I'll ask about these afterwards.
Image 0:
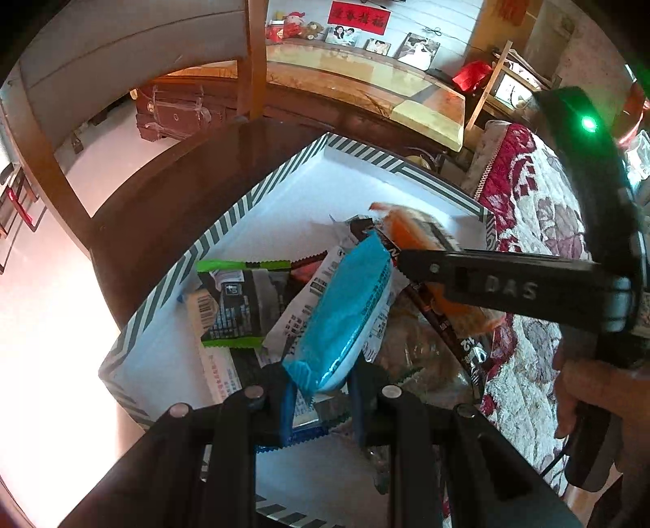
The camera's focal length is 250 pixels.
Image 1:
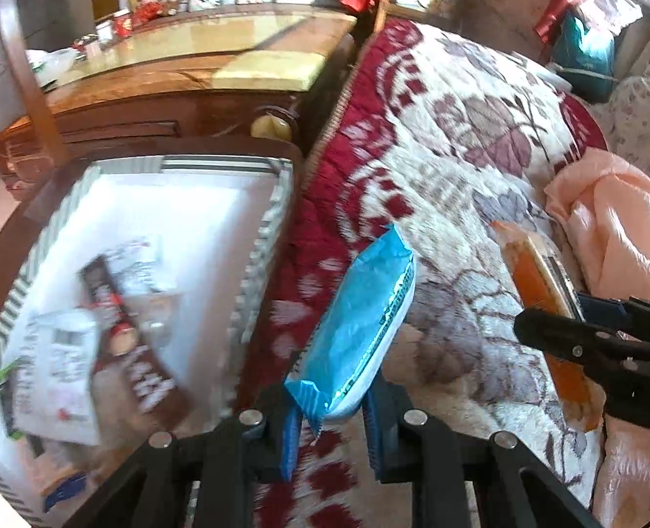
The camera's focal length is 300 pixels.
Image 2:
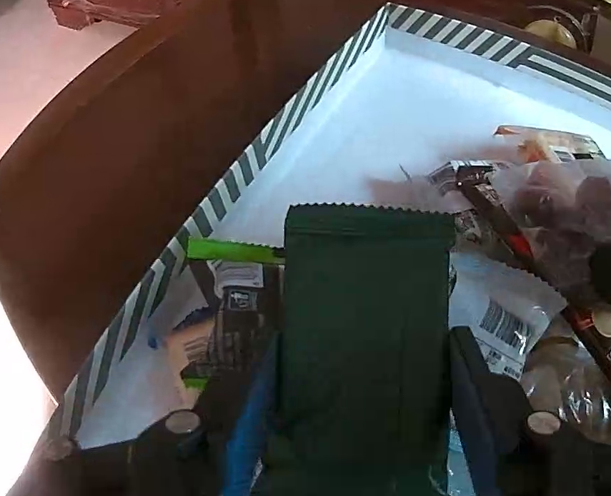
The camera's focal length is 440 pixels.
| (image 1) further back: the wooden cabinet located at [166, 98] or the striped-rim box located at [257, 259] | the wooden cabinet |
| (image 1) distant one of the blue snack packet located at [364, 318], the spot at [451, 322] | the spot at [451, 322] |
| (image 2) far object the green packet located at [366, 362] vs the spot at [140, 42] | the spot at [140, 42] |
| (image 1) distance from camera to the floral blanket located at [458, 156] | 37cm |
